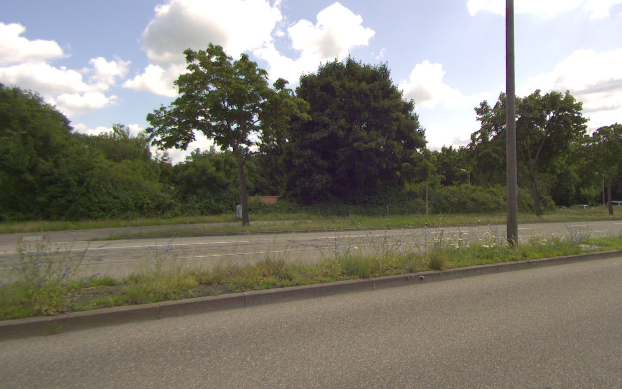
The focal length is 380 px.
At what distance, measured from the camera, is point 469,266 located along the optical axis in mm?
6928

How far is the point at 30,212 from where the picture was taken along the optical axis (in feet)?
72.3

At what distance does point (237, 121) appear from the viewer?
19.5 meters

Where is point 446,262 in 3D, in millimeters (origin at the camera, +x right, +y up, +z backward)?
(2476, -1192, -6836)

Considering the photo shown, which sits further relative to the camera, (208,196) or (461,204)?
(461,204)

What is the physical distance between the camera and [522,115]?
28463 millimetres

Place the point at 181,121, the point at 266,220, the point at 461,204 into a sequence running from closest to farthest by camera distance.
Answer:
the point at 181,121 → the point at 266,220 → the point at 461,204

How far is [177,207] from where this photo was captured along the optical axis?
2529 cm

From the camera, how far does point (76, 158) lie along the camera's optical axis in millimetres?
22458

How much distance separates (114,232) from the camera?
57.0 ft

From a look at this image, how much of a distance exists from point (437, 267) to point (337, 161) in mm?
21876

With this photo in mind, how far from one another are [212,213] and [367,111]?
1345 cm

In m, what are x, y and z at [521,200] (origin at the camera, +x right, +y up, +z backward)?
(21.81, -0.56, -38.36)

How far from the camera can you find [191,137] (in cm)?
2155

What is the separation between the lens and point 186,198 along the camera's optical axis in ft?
88.1

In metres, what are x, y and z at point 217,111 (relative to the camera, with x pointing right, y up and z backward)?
(-4.59, 3.94, -19.17)

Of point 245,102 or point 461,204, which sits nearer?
point 245,102

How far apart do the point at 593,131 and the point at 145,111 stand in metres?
39.4

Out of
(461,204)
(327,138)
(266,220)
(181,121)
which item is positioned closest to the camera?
(181,121)

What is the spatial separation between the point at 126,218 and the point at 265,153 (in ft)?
98.9

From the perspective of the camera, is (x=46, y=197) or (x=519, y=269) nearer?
(x=519, y=269)

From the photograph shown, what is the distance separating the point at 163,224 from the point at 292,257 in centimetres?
1755

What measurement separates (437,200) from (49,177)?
2805cm
